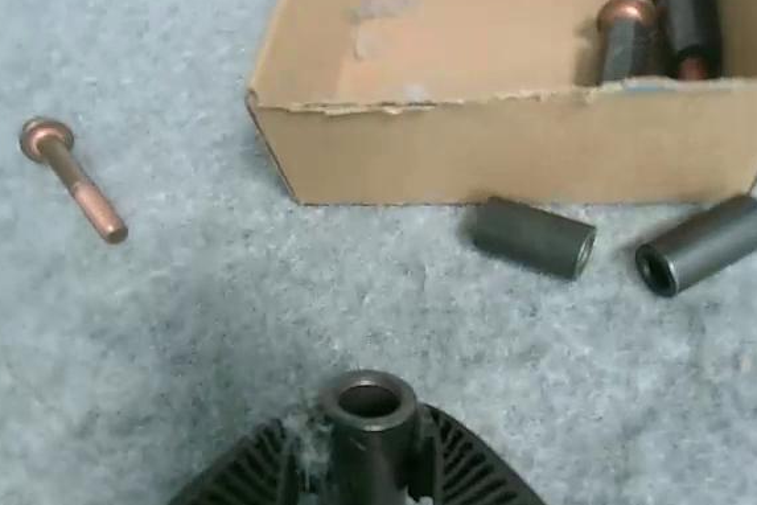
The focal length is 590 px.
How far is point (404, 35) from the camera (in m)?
0.257
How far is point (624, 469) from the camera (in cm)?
15.6
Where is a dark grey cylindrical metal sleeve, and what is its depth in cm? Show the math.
Location: (739, 226)
Edge pixels: (691, 218), (720, 270)
Size in pixels = sqrt((720 - 691)**2 + (270 - 218)**2) = 60 px
Real size ~ 1.7 cm
Distance from the camera = focal length * real size / size in pixels = 590 * 1.7 / 60 = 16.7 cm
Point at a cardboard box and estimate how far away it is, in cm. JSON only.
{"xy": [463, 65], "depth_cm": 24.2}
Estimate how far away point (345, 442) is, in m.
0.110
